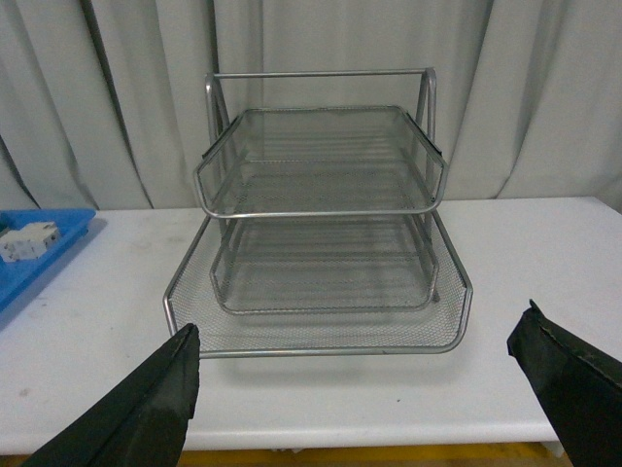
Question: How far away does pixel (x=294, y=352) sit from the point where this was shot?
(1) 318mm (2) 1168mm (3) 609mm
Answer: (1) 318mm

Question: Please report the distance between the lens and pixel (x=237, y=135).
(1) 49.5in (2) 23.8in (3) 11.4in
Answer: (2) 23.8in

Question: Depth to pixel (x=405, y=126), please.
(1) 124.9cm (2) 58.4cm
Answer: (2) 58.4cm

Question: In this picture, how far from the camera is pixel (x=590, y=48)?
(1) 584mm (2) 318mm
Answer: (1) 584mm

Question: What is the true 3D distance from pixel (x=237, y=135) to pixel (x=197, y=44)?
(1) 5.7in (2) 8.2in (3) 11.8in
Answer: (1) 5.7in

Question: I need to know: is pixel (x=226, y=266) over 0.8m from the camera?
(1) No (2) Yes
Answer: (1) No

